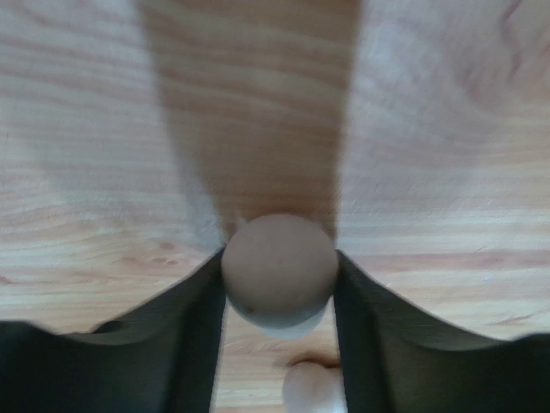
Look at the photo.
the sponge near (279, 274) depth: 11.5 centimeters
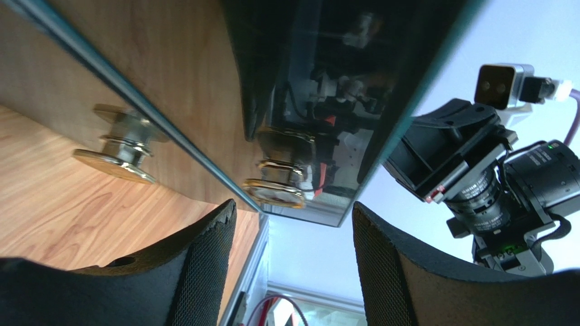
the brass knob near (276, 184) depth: 13.2 centimeters
